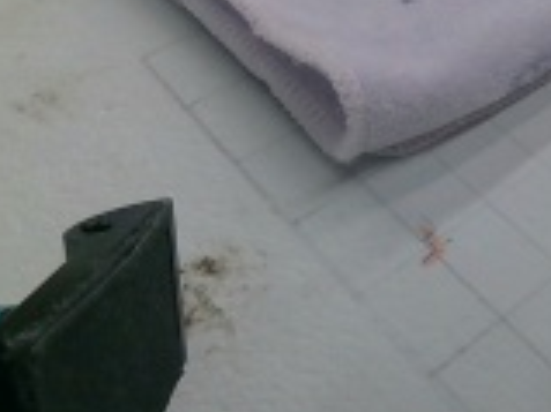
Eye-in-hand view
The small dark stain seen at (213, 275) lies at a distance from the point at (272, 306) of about 0.6 inches.
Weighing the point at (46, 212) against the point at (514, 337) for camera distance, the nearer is the point at (514, 337).
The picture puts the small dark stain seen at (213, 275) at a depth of 6.6 inches.
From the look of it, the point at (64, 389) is 2.9 inches from the camera.
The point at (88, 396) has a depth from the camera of 3.1 inches.
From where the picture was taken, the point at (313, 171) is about 7.2 inches away.
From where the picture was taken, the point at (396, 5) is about 7.7 inches away.
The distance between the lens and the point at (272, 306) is 6.4 inches.
